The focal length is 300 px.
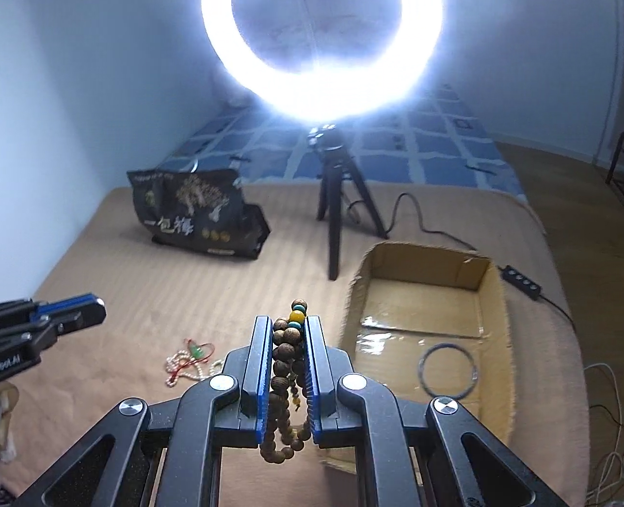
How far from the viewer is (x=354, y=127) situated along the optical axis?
0.81 m

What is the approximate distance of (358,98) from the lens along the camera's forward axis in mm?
281

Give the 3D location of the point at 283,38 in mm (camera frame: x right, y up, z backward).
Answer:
(-25, 233, -262)

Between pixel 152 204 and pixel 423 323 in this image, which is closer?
pixel 423 323

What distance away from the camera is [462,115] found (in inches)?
34.18

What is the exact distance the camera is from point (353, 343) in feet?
1.05

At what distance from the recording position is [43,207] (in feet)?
1.49

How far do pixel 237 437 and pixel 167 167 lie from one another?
34.21 inches

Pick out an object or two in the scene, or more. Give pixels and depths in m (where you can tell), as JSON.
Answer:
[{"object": "long brown wooden bead necklace", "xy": [286, 363]}, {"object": "green charm", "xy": [196, 350], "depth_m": 0.346}, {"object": "power strip", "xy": [521, 283], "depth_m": 0.350}, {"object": "dark ring bangle", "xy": [449, 370]}, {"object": "box", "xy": [495, 314], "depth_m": 0.292}]

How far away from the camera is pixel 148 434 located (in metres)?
0.06

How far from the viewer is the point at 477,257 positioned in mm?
330

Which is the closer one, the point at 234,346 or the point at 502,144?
the point at 234,346

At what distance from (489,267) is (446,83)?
1282 mm

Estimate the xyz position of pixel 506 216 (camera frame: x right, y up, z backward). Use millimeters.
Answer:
(367, 67, -470)

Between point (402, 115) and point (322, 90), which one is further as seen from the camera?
point (402, 115)

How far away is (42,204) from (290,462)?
2.246 feet

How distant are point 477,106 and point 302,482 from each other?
67.67 inches

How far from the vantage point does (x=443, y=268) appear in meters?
0.36
